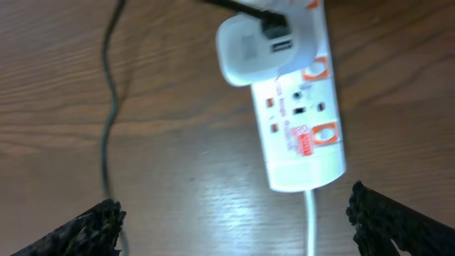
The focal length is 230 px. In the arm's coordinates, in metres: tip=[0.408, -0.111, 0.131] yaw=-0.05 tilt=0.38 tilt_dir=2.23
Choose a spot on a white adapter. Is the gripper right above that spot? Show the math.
White adapter: pixel (259, 46)
Where the gripper would land: (261, 142)
Offset right in the image ≈ 0.003 m
Offset up in the image ≈ 0.080 m
Image right, in the arm's axes = (cos(yaw), sin(yaw)) = (cos(-0.05), sin(-0.05)) = (0.999, -0.050)
Image up, in the arm's axes = (-sin(yaw), cos(yaw)) = (0.050, 0.999)
Move = offset right · image right + offset up · image up = 0.003 · (0.999, -0.050) + 0.080 · (0.050, 0.999) = (0.007, 0.080) m
Target = tip + move = (0.408, -0.111) + (0.007, 0.080) = (0.415, -0.031) m
Distance to move = √(0.007² + 0.080²) = 0.080 m
Lined up (within 0.02 m)? 0.080 ≥ 0.02, so no
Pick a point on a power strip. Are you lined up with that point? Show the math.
Power strip: pixel (302, 124)
Where the gripper would land: (261, 142)
Offset right in the image ≈ 0.036 m
Offset up in the image ≈ 0.023 m
Image right, in the arm's axes = (cos(yaw), sin(yaw)) = (cos(-0.05), sin(-0.05)) = (0.999, -0.050)
Image up, in the arm's axes = (-sin(yaw), cos(yaw)) = (0.050, 0.999)
Move = offset right · image right + offset up · image up = 0.036 · (0.999, -0.050) + 0.023 · (0.050, 0.999) = (0.037, 0.021) m
Target = tip + move = (0.408, -0.111) + (0.037, 0.021) = (0.445, -0.090) m
Distance to move = √(0.037² + 0.021²) = 0.043 m
Lined up (within 0.02 m)? 0.043 ≥ 0.02, so no
